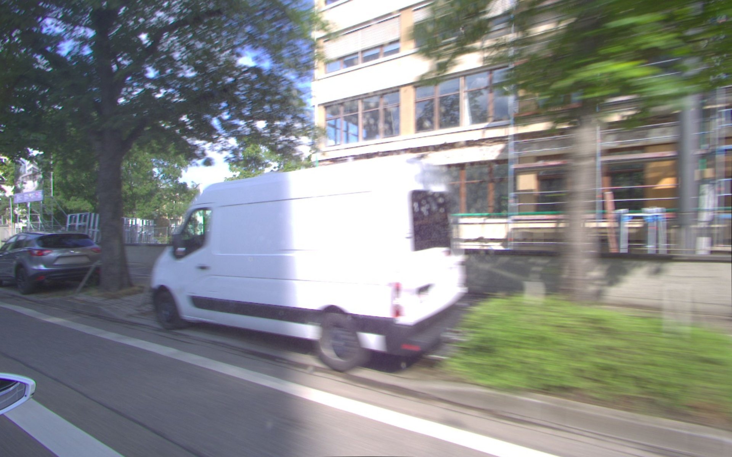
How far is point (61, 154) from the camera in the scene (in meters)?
11.1

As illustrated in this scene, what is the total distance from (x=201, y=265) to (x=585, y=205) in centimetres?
1491

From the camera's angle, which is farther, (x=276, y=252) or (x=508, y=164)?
(x=508, y=164)

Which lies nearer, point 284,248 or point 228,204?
point 284,248

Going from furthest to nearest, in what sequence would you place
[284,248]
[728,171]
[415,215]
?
[728,171] > [415,215] > [284,248]

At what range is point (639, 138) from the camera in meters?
14.2

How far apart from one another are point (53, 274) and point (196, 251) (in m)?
8.21

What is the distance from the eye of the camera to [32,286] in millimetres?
11840

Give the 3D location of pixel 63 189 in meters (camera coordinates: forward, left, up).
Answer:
(36.91, 29.92, 4.39)

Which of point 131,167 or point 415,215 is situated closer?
point 415,215

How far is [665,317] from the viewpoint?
21.4ft

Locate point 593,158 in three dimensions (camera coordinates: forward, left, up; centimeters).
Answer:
(1372, -830, 270)

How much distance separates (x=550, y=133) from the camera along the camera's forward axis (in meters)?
4.34

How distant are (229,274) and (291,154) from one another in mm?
4972

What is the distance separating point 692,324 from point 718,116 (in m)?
3.07

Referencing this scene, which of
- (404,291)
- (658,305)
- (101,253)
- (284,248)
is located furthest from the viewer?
(101,253)

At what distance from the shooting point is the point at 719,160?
1318 centimetres

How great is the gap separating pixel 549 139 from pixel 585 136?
2.58 metres

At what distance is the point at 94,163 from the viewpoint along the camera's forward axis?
9.40 m

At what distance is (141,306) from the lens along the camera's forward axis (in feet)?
22.6

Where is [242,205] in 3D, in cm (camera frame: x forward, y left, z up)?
(529, 175, 41)

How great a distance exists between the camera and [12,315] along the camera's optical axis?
7674 millimetres

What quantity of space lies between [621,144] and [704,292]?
10.1m
